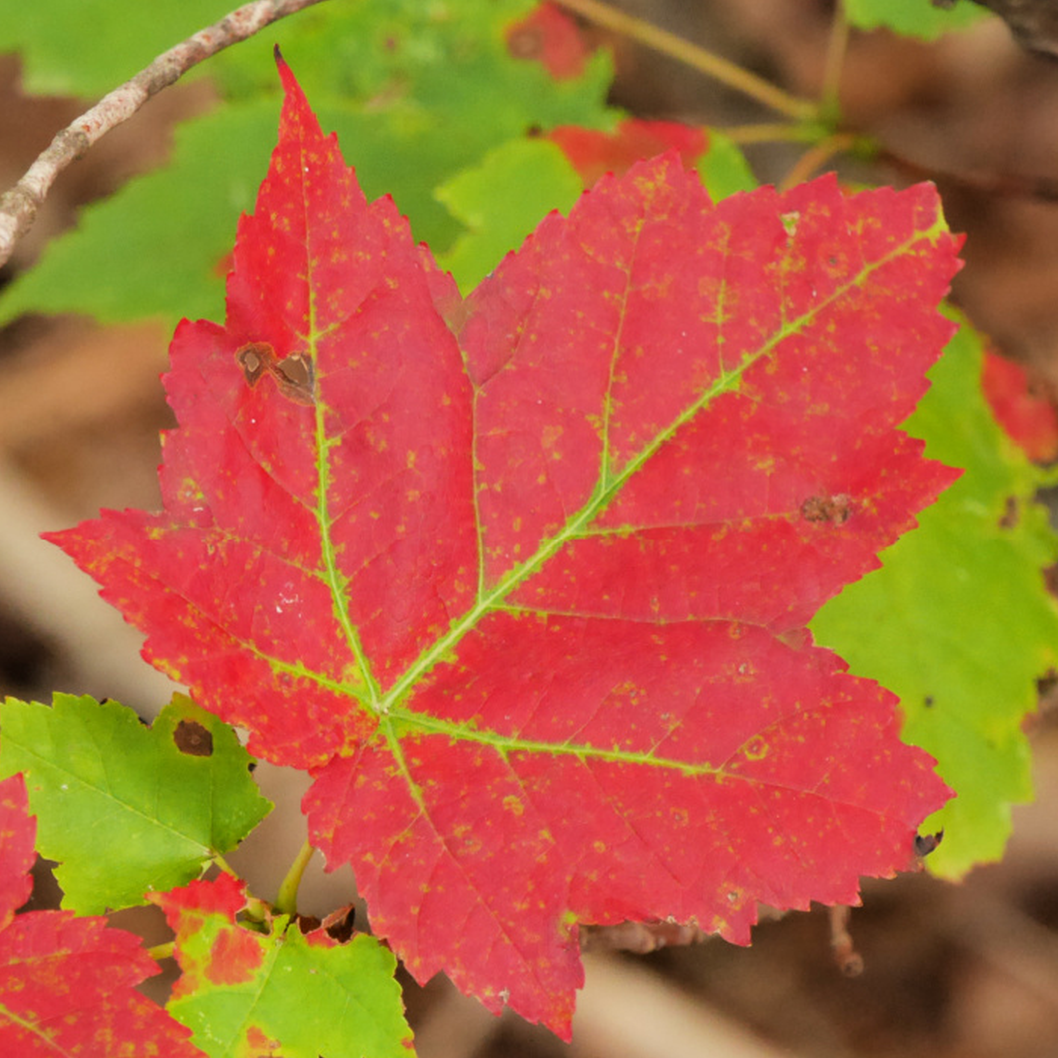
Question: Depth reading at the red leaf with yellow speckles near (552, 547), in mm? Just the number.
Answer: 138

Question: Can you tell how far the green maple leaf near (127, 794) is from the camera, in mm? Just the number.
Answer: 138

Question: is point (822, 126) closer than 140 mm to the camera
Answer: No.

